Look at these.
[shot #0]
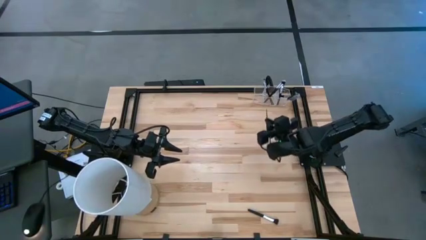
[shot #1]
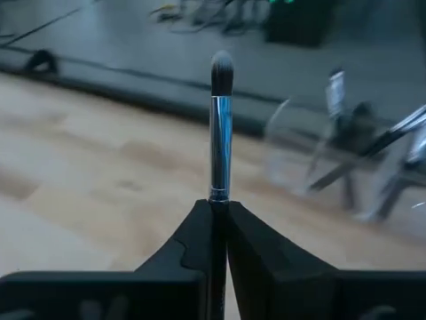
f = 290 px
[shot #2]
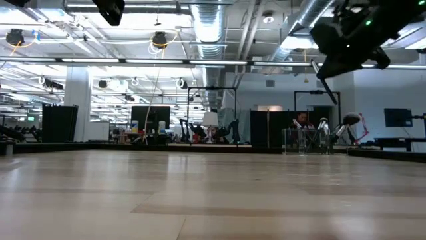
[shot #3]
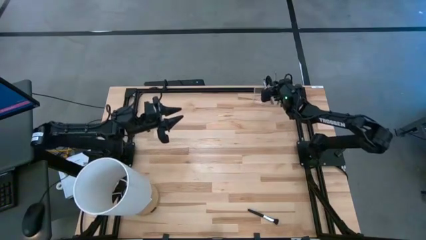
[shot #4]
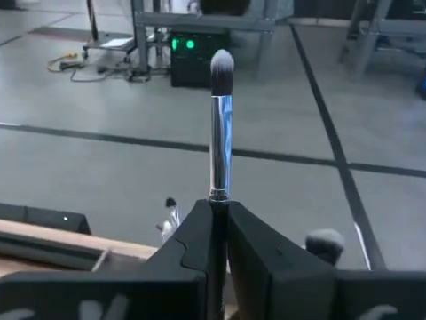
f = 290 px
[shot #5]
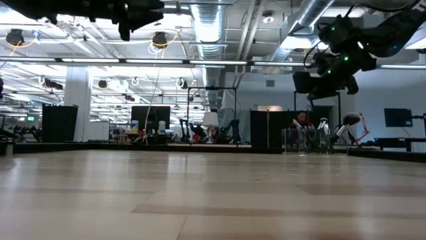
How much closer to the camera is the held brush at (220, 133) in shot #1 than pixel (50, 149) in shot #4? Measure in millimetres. 1677 millimeters
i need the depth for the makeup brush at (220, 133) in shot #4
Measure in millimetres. approximately 94 millimeters
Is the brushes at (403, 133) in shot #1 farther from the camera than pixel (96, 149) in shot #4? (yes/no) no
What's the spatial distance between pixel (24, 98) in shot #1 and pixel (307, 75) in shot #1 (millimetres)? approximately 2047 millimeters
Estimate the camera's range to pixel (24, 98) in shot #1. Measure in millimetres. approximately 497 millimeters
